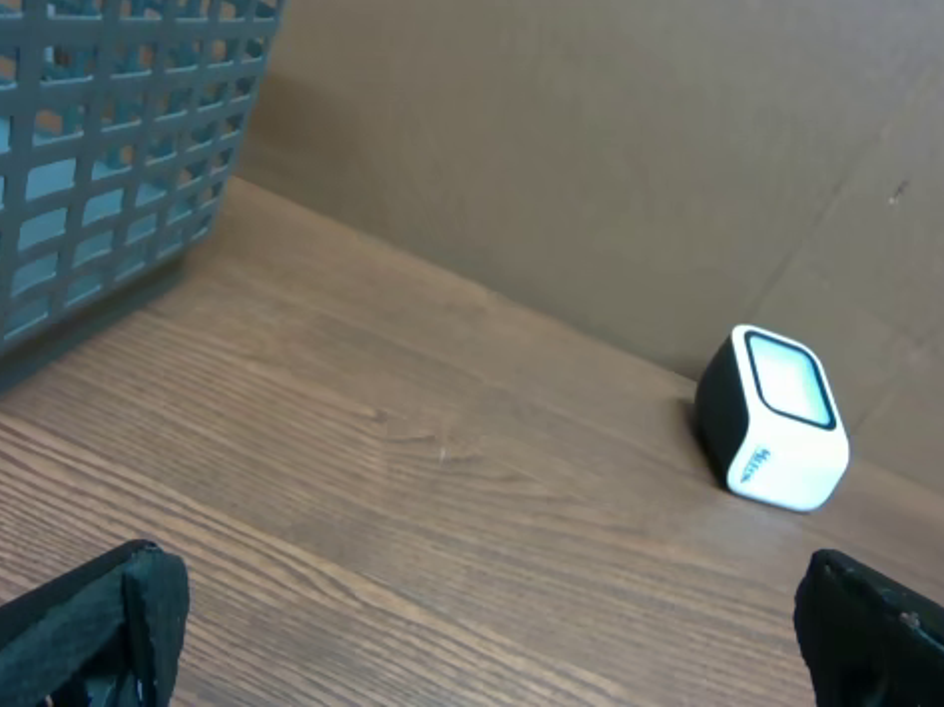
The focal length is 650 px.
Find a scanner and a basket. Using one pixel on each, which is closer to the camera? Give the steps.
Scanner: at (777, 420), depth ≈ 46.7 cm
Basket: at (24, 168), depth ≈ 23.3 cm
Depths: 23.3 < 46.7
Closer: basket
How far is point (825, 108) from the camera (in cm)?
51.9
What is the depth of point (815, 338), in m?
0.597
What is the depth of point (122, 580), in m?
0.084
